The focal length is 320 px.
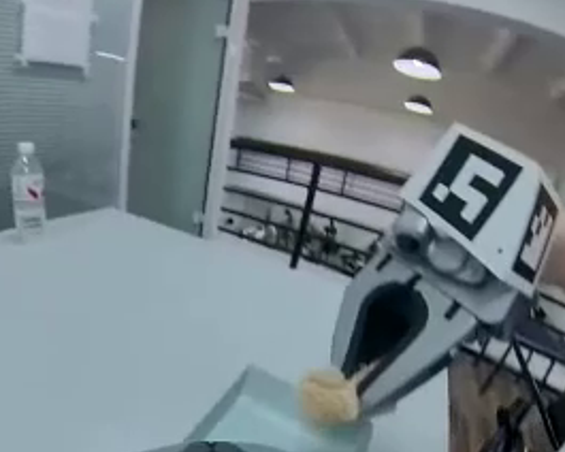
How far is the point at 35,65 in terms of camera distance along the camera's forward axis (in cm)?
91.3

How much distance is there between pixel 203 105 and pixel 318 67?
4.142 ft

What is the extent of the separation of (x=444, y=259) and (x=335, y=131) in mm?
2918

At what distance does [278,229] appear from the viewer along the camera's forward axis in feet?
8.61

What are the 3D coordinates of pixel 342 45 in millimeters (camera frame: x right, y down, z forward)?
(552, -1567, 2748)

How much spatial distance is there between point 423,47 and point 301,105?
1116 mm

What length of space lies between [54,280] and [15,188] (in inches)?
9.58

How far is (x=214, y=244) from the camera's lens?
2.553ft

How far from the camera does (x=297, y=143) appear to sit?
302.7 centimetres

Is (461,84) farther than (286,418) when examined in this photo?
Yes

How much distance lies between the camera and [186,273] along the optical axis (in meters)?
0.60

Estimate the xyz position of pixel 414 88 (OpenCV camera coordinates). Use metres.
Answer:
(1.159, -1.201, 2.765)

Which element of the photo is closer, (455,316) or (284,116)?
(455,316)

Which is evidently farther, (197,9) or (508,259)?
(197,9)

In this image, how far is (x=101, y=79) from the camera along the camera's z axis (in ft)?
3.96

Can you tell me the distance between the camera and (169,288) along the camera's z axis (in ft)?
1.73

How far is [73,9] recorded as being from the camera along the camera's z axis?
98.9cm

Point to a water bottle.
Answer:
[26,192]
